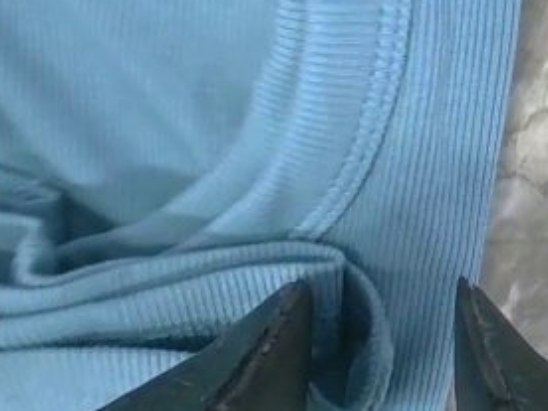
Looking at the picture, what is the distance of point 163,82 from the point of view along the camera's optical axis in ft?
0.53

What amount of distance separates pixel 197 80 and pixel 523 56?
2.52 inches

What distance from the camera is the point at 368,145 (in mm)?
148

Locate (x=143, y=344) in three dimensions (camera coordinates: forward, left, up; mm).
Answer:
(165, 26, -28)

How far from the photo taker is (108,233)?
0.563ft

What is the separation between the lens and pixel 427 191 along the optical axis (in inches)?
5.95

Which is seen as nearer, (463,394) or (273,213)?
(463,394)

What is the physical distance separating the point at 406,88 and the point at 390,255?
35 millimetres

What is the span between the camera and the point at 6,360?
167mm

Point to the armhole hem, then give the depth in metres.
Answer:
(354,332), 0.163 metres

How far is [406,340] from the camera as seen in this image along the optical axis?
0.16 m

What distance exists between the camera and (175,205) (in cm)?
16.4

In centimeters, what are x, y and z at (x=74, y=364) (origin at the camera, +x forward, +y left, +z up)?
(16.3, 3.9, -3.1)

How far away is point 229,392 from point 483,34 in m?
0.08

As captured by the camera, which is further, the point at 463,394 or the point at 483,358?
the point at 463,394

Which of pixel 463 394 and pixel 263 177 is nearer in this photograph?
pixel 463 394

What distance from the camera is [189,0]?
0.15 metres
